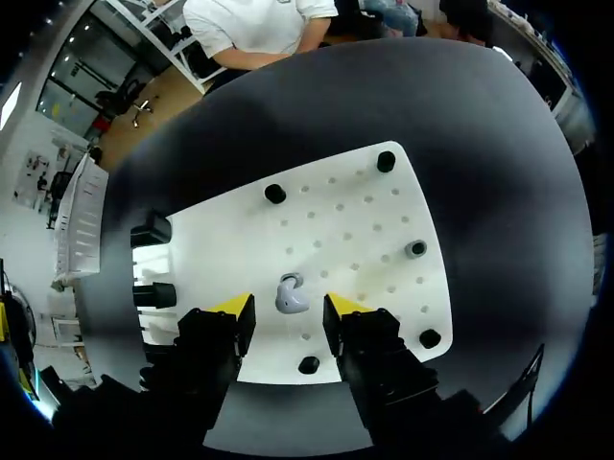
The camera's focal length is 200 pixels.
sensor-to-white earbud seen at column 290, row 294 distance:
9.8cm
the board seen at column 335, row 220 depth from viewpoint:
13.1cm
distant one of the surface at column 269, row 303, the grey peg seen at column 415, row 249:
The surface at column 269, row 303
estimated depth of the surface at column 239, row 277:
14.2cm
the surface at column 322, row 259 distance to camera:
12.8cm
